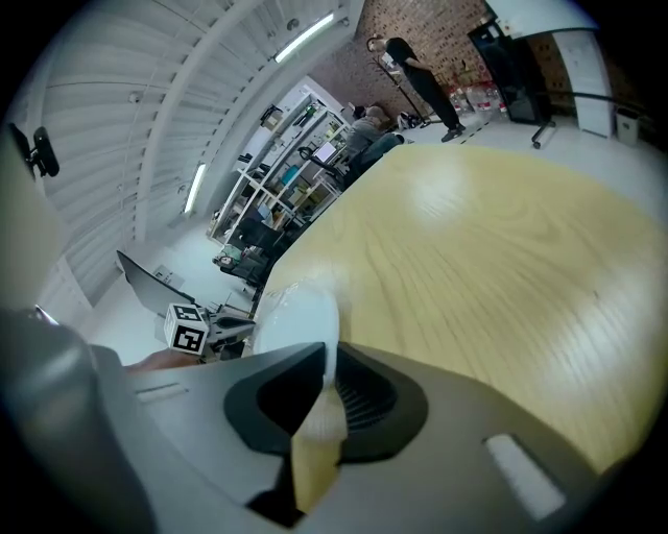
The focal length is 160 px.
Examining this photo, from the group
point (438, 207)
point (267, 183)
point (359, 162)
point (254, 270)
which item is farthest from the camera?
point (267, 183)

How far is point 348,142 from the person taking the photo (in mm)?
1655

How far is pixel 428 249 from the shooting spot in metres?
0.136

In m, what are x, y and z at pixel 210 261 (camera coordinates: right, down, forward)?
(-2.818, -0.073, 3.119)

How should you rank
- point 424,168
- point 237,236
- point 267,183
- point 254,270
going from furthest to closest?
point 237,236 → point 267,183 → point 254,270 → point 424,168

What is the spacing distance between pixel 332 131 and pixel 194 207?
3903 mm

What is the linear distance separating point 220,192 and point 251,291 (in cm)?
285.6

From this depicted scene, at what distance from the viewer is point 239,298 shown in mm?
3176

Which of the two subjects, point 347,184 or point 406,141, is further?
point 406,141

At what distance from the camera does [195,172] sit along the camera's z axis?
6.820ft

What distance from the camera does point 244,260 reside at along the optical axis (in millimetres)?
2217

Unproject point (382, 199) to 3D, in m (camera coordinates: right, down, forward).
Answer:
(0.089, -0.115, 0.261)

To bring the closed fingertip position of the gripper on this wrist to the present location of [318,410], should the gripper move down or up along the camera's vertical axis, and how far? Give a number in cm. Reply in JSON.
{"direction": "down", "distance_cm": 8.4}

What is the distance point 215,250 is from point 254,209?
168.0cm

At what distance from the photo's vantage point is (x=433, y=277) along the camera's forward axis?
0.386 ft

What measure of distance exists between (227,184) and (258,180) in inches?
64.51

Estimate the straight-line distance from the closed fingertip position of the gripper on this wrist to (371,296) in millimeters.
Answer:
73

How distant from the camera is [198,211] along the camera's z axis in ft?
11.286

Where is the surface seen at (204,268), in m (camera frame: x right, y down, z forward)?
(-2.810, 0.091, 2.903)

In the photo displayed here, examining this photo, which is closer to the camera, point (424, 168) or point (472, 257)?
point (472, 257)

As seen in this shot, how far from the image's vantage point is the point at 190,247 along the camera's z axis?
2.888 meters

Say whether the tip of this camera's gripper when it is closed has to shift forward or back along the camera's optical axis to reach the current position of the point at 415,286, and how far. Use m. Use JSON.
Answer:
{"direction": "forward", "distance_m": 0.020}

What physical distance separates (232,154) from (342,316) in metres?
4.206

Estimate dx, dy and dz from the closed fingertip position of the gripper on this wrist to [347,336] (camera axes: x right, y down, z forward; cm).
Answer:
(2.2, 2.0, 4.5)

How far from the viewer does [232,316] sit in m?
0.348

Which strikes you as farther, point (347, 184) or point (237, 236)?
point (237, 236)

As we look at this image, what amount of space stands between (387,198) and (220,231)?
461.3 centimetres
